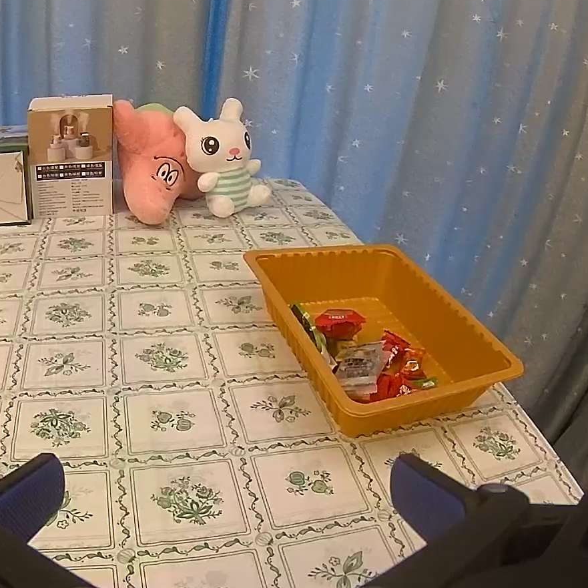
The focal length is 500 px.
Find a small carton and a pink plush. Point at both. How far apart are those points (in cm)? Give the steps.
Small carton: pixel (71, 156), depth ~ 72.1 cm
Pink plush: pixel (151, 166), depth ~ 76.7 cm
Gap across the image ~ 12.3 cm
Depth gap = 76.7 - 72.1 = 4.6 cm
Distance = sqrt(gap across the image**2 + depth gap**2) = sqrt(12.3**2 + 4.6**2) = 13.1 cm
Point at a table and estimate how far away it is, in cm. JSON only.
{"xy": [81, 343], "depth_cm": 52.3}
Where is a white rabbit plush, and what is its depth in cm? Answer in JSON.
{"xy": [225, 156], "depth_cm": 75.4}
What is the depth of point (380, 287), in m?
0.64
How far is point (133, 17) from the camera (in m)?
0.83
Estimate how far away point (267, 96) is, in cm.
90.4
